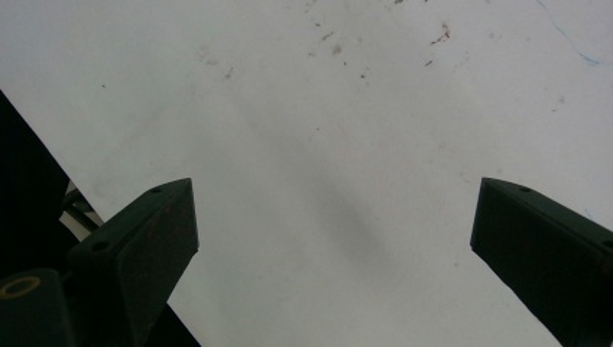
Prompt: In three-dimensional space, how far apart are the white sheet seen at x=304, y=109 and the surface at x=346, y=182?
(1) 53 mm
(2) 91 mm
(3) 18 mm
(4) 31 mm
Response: (1) 53 mm

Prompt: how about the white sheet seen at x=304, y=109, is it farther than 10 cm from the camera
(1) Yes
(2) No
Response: (1) Yes

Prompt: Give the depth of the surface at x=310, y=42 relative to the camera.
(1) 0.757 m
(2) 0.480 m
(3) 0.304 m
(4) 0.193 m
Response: (4) 0.193 m

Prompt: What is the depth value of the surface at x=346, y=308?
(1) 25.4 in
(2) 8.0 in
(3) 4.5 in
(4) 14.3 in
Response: (2) 8.0 in

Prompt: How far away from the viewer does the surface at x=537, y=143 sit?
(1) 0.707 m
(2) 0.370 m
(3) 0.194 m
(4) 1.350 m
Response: (3) 0.194 m

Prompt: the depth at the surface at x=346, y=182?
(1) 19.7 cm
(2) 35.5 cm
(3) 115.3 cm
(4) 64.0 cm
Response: (1) 19.7 cm

